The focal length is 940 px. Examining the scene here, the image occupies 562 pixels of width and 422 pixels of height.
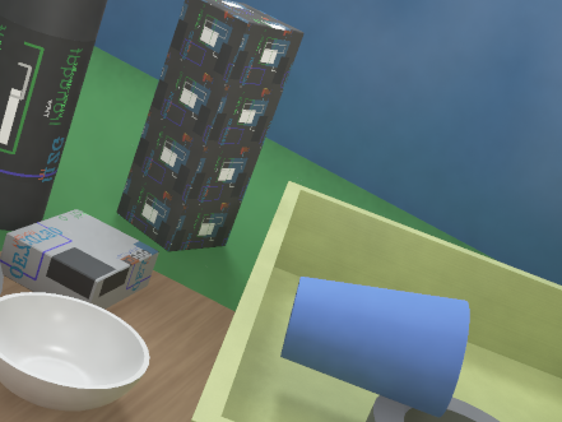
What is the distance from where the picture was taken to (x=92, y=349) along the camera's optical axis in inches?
21.75

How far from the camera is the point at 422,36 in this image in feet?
3.534

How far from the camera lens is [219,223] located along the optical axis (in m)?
0.787

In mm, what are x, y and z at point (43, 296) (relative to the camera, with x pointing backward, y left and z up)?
(-549, 140, -50)

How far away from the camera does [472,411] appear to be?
623 mm

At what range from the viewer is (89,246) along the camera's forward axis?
63.7cm

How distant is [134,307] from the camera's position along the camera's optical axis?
2.116ft

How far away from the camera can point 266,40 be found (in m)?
0.719

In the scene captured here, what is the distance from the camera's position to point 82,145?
91.7 centimetres

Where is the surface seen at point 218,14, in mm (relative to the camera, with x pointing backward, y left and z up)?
(-711, 48, 149)

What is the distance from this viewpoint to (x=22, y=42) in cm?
63.4
